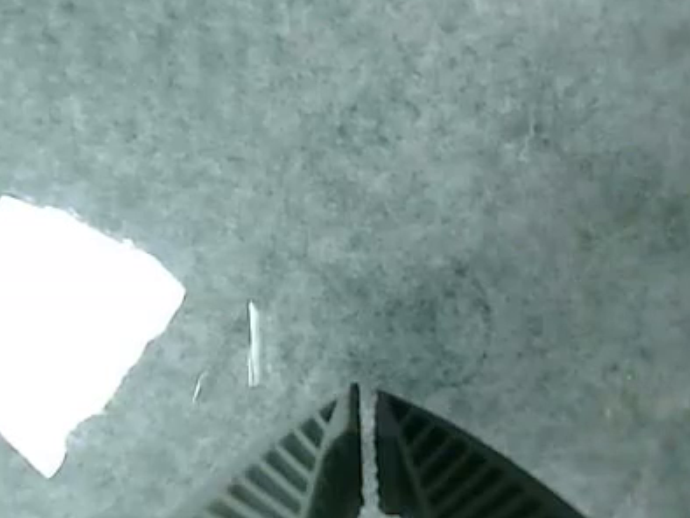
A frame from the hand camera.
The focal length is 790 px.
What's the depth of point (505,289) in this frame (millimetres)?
140 millimetres
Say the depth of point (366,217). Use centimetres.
13.8 centimetres
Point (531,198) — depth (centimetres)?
13.7 centimetres
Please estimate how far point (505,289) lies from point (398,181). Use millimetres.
27 millimetres
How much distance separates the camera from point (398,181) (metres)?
0.136 metres
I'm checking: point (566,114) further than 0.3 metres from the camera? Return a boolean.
false
